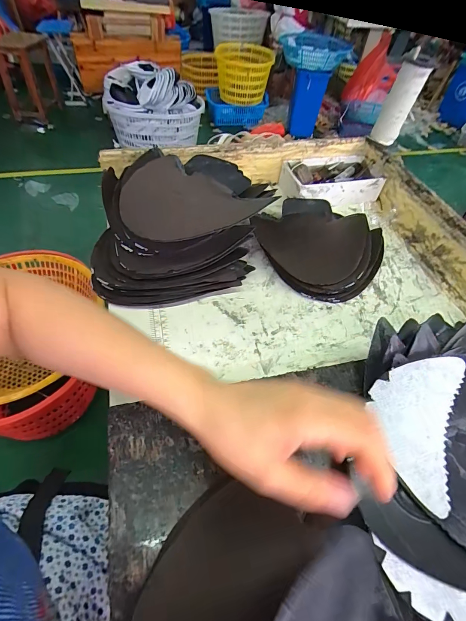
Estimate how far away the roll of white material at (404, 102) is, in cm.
59.0
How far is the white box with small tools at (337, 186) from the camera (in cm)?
63.5
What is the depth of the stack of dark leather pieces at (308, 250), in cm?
53.2
